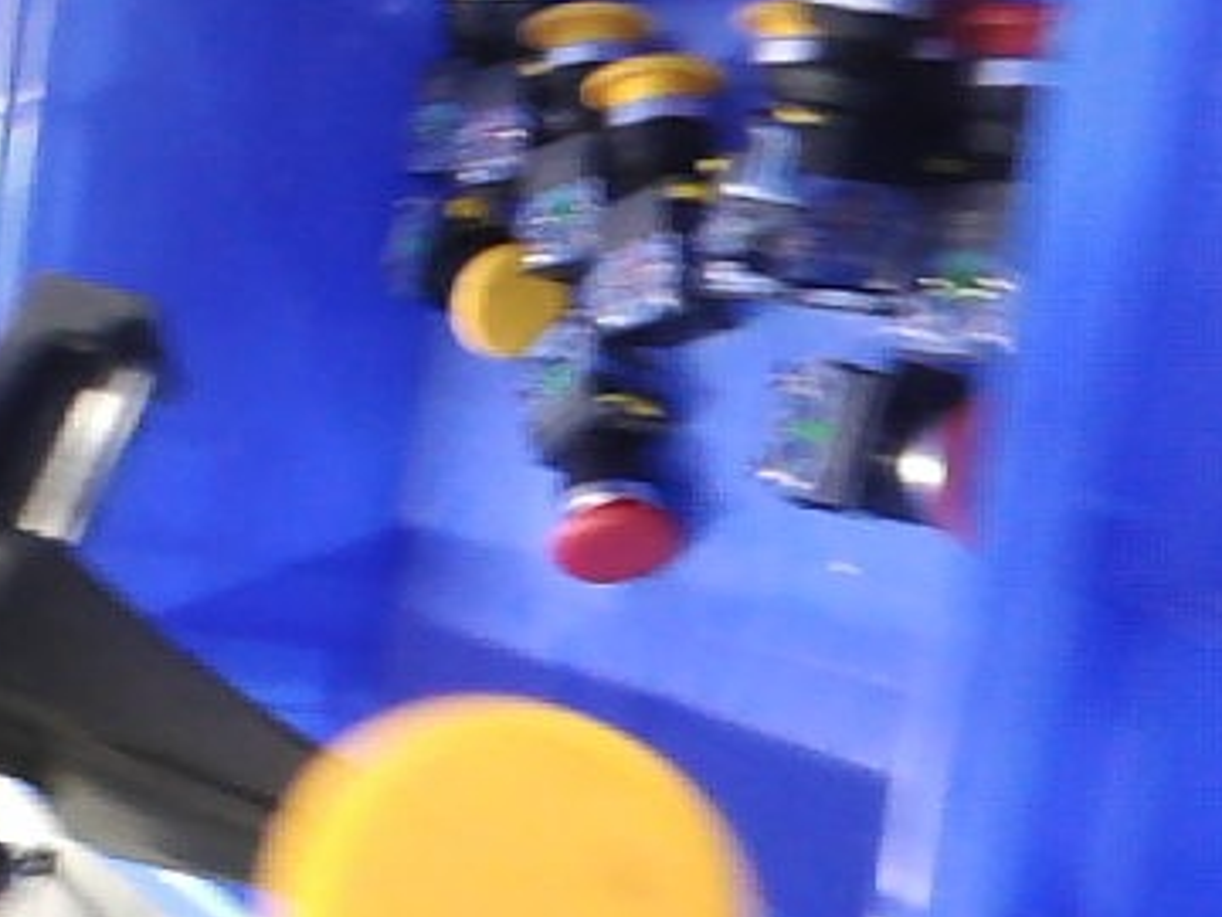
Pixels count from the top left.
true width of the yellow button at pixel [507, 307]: 33 mm.
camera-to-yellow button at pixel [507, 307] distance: 528 mm.
